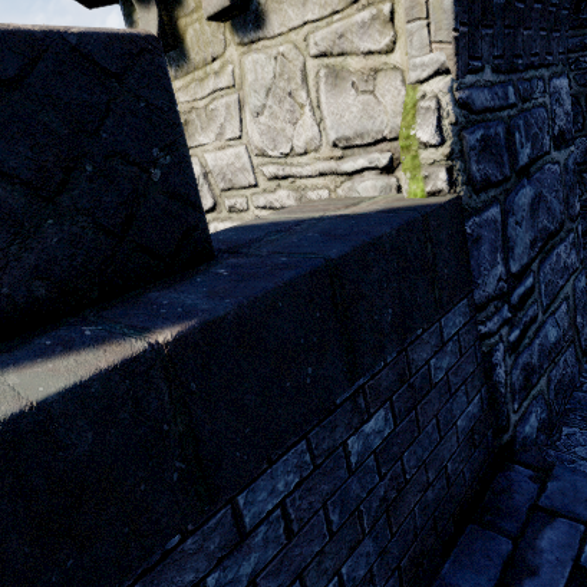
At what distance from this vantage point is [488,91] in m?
2.47

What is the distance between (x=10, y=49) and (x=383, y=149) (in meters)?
1.96

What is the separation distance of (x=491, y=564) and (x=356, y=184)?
87.4 inches

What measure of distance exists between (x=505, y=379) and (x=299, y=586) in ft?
5.87

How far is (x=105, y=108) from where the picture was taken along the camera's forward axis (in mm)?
1718

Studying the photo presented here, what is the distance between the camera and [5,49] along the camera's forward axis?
1.49m

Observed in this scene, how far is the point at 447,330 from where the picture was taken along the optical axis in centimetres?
238

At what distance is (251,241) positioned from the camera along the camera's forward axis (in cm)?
233

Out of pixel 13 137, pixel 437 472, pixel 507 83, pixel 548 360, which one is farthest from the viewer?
pixel 548 360

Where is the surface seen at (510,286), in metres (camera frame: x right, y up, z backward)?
(1.40, 0.05, -2.85)

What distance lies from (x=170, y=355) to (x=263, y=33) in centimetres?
270

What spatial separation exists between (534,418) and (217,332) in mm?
2820

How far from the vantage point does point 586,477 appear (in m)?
2.61

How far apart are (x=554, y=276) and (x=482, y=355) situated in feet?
4.35

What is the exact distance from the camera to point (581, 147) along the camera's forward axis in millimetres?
8487

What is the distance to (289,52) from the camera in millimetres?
2999

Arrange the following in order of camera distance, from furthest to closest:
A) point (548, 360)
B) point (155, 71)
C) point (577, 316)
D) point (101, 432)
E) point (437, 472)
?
point (577, 316)
point (548, 360)
point (437, 472)
point (155, 71)
point (101, 432)

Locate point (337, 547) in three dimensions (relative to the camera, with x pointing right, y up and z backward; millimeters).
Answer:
(184, -951, -1886)

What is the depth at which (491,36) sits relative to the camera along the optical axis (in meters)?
2.41

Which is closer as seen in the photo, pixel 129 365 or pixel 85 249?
pixel 129 365

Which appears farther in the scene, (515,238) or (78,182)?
(515,238)

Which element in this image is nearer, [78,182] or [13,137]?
[13,137]

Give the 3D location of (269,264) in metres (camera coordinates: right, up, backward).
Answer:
(-0.09, 0.12, -1.79)
